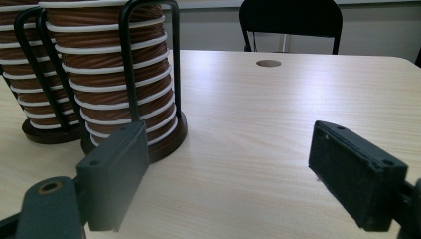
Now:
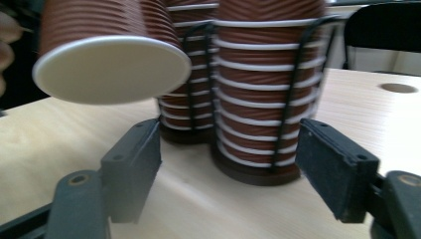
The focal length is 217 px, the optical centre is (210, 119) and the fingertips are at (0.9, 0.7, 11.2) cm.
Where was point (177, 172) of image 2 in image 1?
[42, 175]
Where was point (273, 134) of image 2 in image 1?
[129, 116]
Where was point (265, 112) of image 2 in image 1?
[113, 95]
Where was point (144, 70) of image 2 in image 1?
out of view
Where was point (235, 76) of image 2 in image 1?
[75, 62]
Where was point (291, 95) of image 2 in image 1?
[133, 75]
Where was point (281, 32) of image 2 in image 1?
[102, 12]
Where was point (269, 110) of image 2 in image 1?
[116, 92]
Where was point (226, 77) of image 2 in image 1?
[68, 64]
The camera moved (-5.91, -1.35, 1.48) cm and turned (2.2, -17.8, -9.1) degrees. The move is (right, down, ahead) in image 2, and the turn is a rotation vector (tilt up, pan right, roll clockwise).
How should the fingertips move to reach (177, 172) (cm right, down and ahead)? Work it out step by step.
In image 1: (42, 175)
Lens distortion: small
Corrected for the turn = (42, 175) rotated by (-2.2, 17.8, 9.1) degrees = (124, 156)
Shift in x = 124 - 177 = -53 px
Pixels from centre = 124 - 210 = -86 px
Depth = (focal length × move right - pixels from centre × move ahead) / shift = (217 × (-5.91) - (-86) × 1.48) / (-53) = (-1282.47 - (-127.28)) / (-53) = -1155.19 / (-53) = 21.8 cm
Right of the camera = (x - centre x) × depth / focal length = (177 - 210) × 21.8 / 217 = -3.3 cm
Down from the camera = (y - centre y) × depth / focal length = (172 - 119) × 21.8 / 217 = 5.3 cm
From the fingertips = (right, down, depth) - fingertips = (-3.3, 5.3, 21.8) - (0.9, 0.7, 11.2) = (-4.2, 4.6, 10.6) cm
Between the fingers? no
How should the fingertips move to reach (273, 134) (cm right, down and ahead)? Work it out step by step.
In image 1: (129, 116)
Lens distortion: small
Corrected for the turn = (129, 116) rotated by (-2.2, 17.8, 9.1) degrees = (200, 117)
Shift in x = 200 - 273 = -73 px
Pixels from centre = 200 - 210 = -10 px
Depth = (focal length × move right - pixels from centre × move ahead) / shift = (217 × (-5.91) - (-10) × 1.48) / (-73) = (-1282.47 - (-14.8)) / (-73) = -1267.67 / (-73) = 17.4 cm
Right of the camera = (x - centre x) × depth / focal length = (273 - 210) × 17.4 / 217 = 5.1 cm
Down from the camera = (y - centre y) × depth / focal length = (134 - 119) × 17.4 / 217 = 1.2 cm
From the fingertips = (right, down, depth) - fingertips = (5.1, 1.2, 17.4) - (0.9, 0.7, 11.2) = (4.2, 0.5, 6.2) cm
Between the fingers? no
